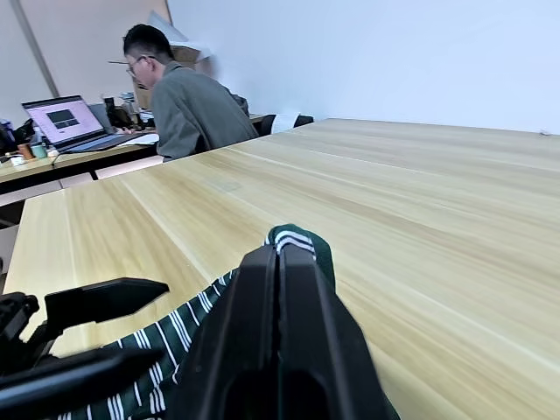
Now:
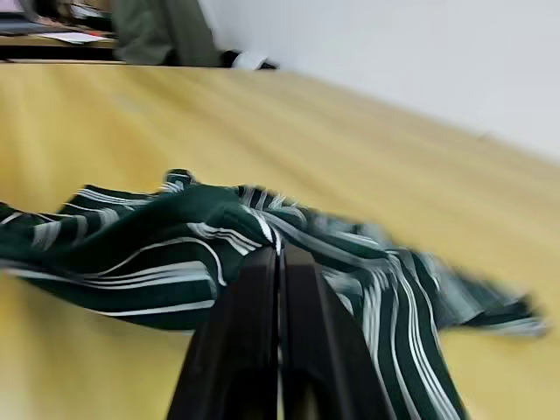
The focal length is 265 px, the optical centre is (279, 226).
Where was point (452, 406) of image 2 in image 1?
out of view
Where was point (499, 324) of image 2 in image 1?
out of view
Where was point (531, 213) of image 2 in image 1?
out of view
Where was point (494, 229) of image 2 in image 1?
out of view
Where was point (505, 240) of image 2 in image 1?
out of view
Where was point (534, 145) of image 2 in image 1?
out of view
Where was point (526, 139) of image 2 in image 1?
out of view
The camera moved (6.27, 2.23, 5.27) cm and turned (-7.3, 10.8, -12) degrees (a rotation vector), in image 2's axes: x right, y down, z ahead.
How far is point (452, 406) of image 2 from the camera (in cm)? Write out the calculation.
In image 1: out of view, so can't triangulate
Depth by eye ≈ 14.9 cm
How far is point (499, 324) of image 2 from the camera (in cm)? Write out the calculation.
In image 1: out of view, so can't triangulate
Depth by eye ≈ 20.0 cm
